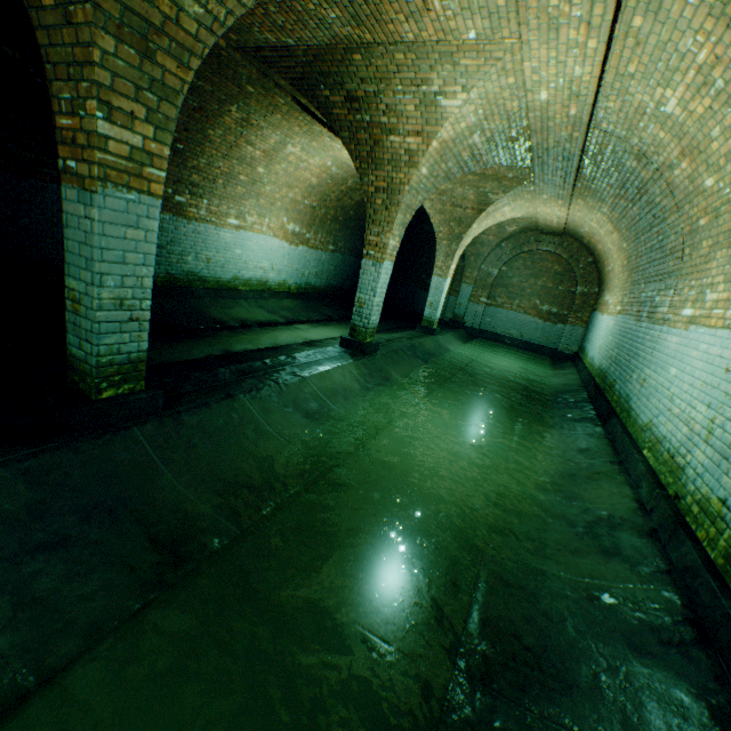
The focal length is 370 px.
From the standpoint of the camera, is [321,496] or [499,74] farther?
[499,74]

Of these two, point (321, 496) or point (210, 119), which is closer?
point (321, 496)

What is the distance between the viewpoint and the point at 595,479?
4484mm

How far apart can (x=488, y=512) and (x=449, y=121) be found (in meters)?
5.31

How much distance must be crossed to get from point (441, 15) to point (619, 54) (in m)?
1.89

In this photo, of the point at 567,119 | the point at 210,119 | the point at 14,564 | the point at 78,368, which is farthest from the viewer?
the point at 210,119

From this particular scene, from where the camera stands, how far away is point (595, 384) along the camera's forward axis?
852cm

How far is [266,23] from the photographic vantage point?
470 cm

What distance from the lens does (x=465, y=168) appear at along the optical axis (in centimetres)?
699

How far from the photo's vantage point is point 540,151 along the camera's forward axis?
21.2ft

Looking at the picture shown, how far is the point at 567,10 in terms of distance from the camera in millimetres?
3279

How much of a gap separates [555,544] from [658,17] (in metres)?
4.71

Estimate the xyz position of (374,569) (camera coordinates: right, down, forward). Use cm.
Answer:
(7, 158, 284)

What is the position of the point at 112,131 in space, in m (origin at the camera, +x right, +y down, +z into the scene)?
(-1.70, -1.57, 2.46)

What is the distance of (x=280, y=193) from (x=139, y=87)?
8724mm

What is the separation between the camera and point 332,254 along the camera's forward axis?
14.4m

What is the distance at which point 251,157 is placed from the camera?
8.95 meters

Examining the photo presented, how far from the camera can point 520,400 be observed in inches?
333

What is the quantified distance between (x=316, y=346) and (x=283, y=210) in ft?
17.1

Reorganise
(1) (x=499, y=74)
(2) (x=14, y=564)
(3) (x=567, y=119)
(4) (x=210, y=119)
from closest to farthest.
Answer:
(2) (x=14, y=564)
(1) (x=499, y=74)
(3) (x=567, y=119)
(4) (x=210, y=119)

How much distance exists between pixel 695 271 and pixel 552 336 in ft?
35.5

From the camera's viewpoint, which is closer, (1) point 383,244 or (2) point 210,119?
(1) point 383,244

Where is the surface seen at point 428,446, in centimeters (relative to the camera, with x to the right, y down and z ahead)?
(89, 113, 513)
